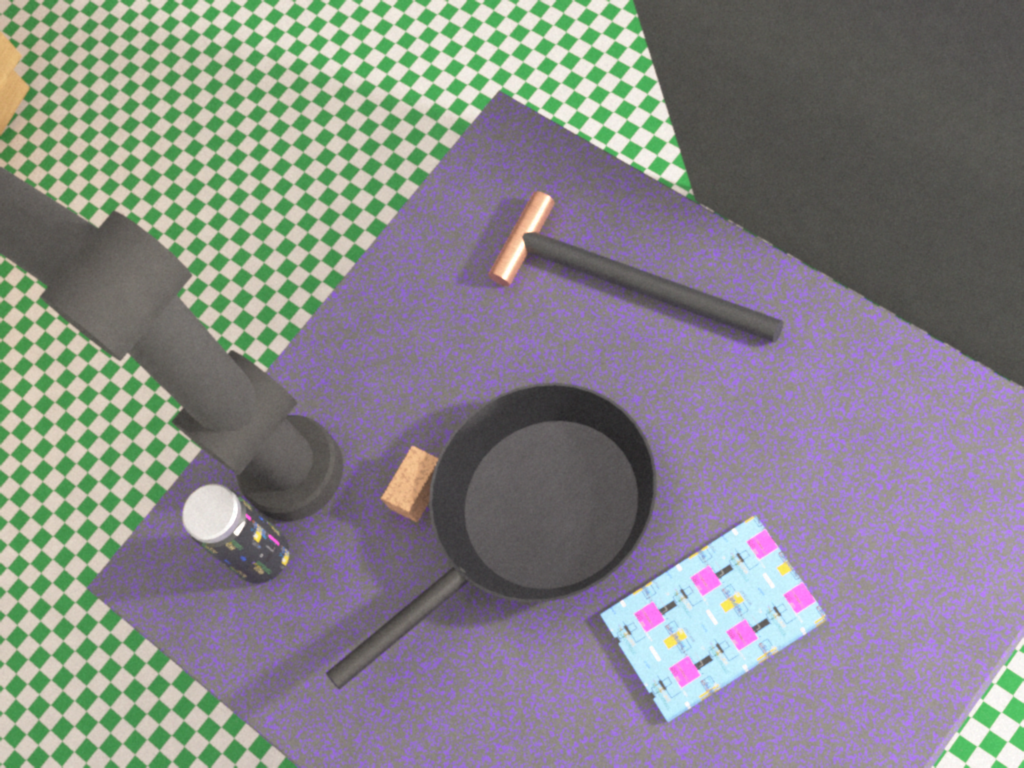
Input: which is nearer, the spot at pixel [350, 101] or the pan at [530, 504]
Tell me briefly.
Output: The pan at [530, 504] sits closer.
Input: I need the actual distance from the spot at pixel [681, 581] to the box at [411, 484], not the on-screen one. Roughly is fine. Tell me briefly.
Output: I get 0.3m.
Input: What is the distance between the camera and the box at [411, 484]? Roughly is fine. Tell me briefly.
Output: That's 1.9m.
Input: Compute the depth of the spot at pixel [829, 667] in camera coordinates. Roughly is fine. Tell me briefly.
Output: Its depth is about 1.7m.
